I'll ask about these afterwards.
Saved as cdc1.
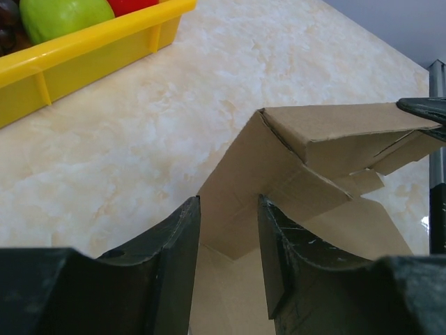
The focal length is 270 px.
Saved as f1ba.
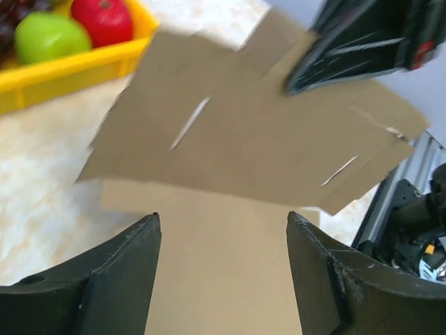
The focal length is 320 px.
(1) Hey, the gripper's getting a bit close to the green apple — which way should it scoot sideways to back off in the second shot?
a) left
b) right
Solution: b
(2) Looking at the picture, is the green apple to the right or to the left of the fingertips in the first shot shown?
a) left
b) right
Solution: a
